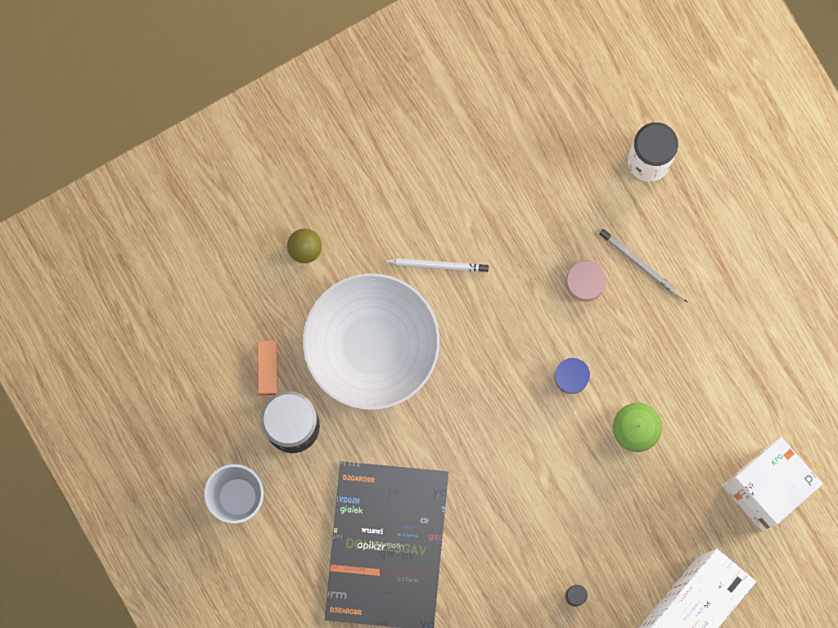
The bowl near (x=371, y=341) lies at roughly 4.0 meters from the camera.
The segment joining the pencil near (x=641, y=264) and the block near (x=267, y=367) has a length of 0.5 meters.
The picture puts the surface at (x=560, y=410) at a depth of 4.0 meters.
